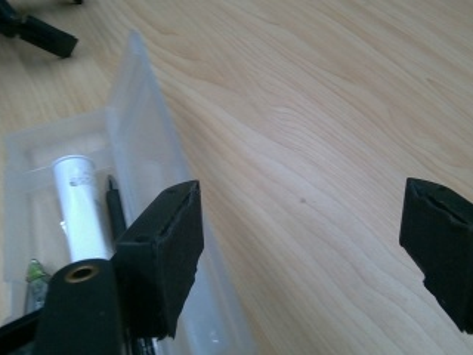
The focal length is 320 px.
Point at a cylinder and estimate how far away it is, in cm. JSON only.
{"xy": [80, 206], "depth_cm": 20.7}
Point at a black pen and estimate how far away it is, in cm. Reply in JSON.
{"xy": [116, 212], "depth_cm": 21.3}
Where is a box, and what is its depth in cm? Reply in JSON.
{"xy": [19, 159], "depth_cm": 24.5}
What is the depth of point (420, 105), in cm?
28.8
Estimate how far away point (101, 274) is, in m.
0.064
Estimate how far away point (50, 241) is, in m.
0.212
